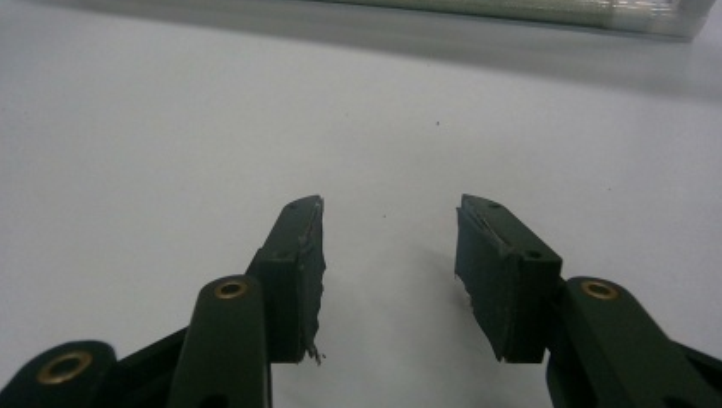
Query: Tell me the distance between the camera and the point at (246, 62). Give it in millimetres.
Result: 210 mm
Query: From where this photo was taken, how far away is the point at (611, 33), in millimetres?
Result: 172 mm
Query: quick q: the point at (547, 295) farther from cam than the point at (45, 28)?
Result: no
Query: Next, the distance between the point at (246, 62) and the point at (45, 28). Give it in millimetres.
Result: 200 mm
